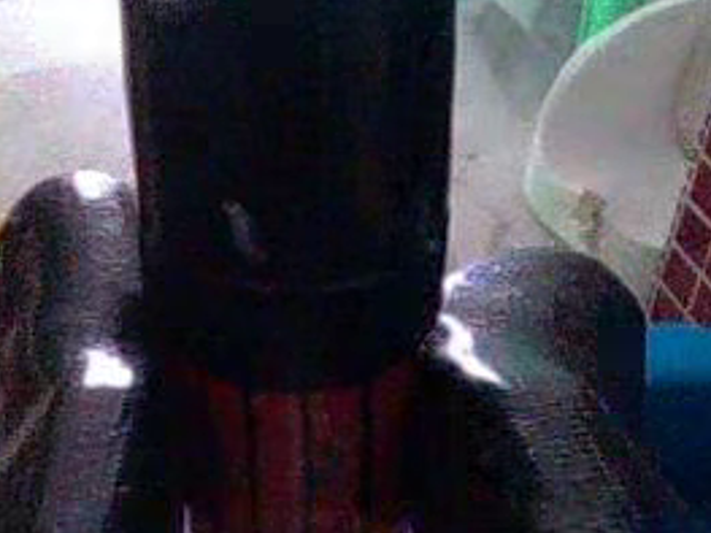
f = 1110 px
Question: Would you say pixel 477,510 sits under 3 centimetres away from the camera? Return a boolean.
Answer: False

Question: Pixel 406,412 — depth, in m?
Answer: Approximately 0.085 metres.

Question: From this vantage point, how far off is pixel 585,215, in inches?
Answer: Approximately 46.5 inches.

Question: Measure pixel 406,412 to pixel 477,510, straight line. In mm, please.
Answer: Approximately 14 millimetres.

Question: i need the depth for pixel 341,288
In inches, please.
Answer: Approximately 2.9 inches.

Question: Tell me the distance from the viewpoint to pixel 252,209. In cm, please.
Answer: Approximately 7.1 centimetres.

